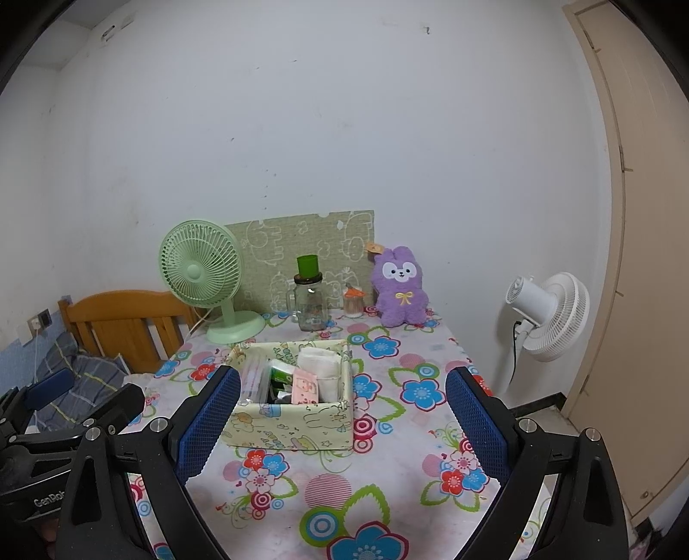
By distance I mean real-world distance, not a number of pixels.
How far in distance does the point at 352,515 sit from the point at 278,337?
486 millimetres

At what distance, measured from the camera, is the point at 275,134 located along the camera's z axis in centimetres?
62.8

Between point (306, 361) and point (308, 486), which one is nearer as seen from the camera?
point (308, 486)

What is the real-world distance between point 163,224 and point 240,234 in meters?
0.290

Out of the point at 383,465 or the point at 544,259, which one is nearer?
the point at 383,465

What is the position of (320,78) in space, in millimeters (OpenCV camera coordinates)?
(-63, -615, 565)

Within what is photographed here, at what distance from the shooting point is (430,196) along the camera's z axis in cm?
69.7

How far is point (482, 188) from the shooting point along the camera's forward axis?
0.685 metres

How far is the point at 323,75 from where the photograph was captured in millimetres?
562

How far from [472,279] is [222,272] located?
0.724 metres

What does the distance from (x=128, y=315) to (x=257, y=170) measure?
0.733m

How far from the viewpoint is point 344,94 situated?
1.925 feet

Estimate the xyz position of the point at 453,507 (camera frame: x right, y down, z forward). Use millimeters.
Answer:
(131, 249, 216)

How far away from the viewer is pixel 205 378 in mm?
497

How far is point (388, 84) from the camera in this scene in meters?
0.574

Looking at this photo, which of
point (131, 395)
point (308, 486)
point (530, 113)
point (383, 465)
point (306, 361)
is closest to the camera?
point (131, 395)

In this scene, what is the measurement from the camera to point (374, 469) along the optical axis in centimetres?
29.2

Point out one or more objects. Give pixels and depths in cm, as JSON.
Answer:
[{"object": "white floor fan", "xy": [547, 315], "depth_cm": 60.9}]
